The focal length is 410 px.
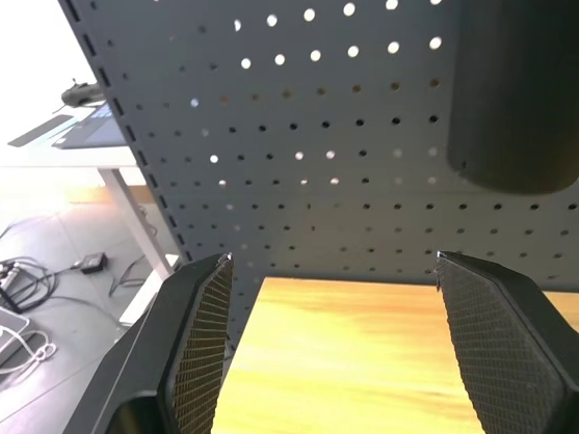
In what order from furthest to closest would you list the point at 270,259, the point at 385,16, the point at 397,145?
the point at 270,259, the point at 397,145, the point at 385,16

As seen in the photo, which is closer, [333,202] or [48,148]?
[333,202]

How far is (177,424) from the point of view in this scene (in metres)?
0.062

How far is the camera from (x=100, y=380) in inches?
2.46

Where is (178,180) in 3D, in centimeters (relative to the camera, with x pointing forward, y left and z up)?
(37.4, 9.9, 3.3)

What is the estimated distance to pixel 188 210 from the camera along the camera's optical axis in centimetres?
39.9

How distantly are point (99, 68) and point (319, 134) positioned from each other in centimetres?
17.7

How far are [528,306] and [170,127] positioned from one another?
0.309 metres

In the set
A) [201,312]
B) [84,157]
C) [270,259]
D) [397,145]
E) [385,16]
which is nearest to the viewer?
[201,312]

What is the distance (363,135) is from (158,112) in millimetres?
162

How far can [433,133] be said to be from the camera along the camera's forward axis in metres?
0.263

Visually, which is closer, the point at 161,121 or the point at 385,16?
the point at 385,16

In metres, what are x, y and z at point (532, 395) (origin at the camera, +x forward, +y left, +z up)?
(0.063, -0.039, -0.028)

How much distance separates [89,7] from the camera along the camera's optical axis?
0.931 feet

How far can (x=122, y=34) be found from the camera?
0.287 meters

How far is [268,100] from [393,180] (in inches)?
4.10

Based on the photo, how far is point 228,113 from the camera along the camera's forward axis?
0.302 meters

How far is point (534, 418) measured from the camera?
2.44 inches

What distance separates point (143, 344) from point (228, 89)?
0.248 metres

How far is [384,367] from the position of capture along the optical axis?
30.0 centimetres

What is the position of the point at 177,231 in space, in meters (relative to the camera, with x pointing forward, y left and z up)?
(0.429, 0.115, -0.015)

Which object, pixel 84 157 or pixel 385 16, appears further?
pixel 84 157

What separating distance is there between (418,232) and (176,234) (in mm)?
247
